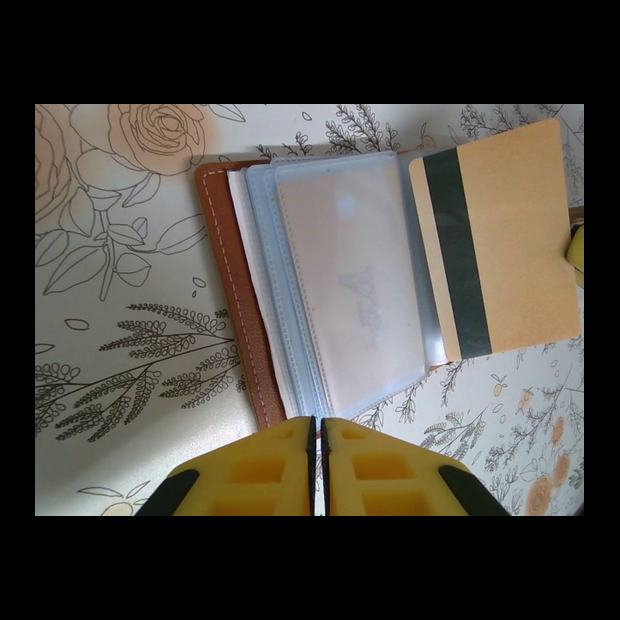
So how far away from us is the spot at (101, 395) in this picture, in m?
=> approximately 0.094 meters
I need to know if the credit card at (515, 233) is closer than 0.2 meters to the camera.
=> yes
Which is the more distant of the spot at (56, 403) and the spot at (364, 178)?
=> the spot at (364, 178)
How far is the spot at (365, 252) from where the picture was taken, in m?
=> approximately 0.128 meters
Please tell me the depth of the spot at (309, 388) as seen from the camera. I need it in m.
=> approximately 0.118 meters
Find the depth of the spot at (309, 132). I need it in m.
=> approximately 0.124 meters
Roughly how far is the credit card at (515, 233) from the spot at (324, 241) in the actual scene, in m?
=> approximately 0.076 meters
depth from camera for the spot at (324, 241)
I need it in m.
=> approximately 0.117 meters
